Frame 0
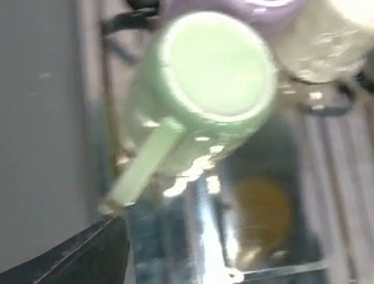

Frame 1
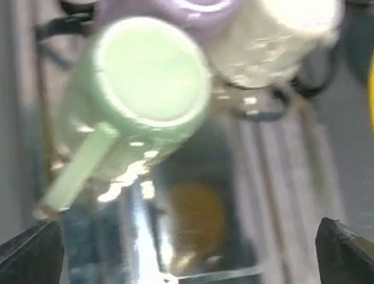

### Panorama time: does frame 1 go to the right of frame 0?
yes

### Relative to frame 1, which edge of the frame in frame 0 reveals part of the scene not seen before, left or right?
left

